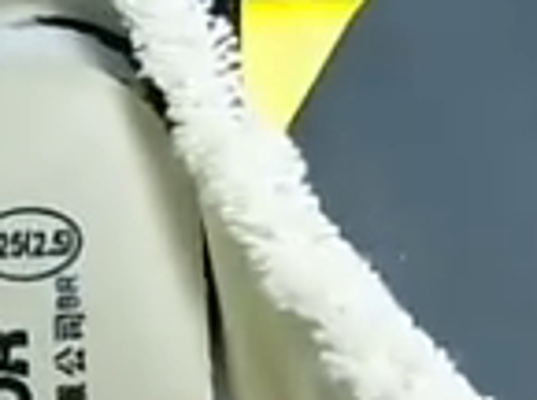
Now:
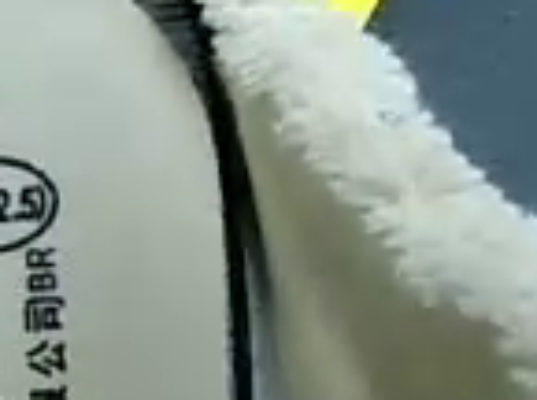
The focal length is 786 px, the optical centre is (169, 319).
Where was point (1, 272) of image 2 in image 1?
[37, 294]
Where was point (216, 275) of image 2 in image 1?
[192, 302]
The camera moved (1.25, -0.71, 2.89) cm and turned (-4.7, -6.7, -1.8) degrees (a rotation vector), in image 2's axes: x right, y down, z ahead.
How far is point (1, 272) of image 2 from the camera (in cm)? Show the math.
Match in image 1: (37, 294)
Lens distortion: small
With the camera's turn undone = (37, 294) rotated by (4.7, 6.7, 1.8) degrees = (131, 227)
Parallax in x = 131 - 1 = 130 px
Pixels from centre = 131 - 169 = -38 px
Depth = (focal length * move right - pixels from centre * move ahead) / parallax = (786 * 1.25 - (-38) * 2.89) / 130 = (982.5 - (-109.82)) / 130 = 1092.32 / 130 = 8.4 cm
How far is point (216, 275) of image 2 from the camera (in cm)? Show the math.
Match in image 1: (192, 302)
Lens distortion: small
With the camera's turn undone = (192, 302) rotated by (4.7, 6.7, 1.8) degrees = (287, 239)
Parallax in x = 287 - 216 = 71 px
Pixels from centre = 287 - 169 = 118 px
Depth = (focal length * move right - pixels from centre * move ahead) / parallax = (786 * 1.25 - 118 * 2.89) / 71 = (982.5 - 341.02) / 71 = 641.48 / 71 = 9.0 cm
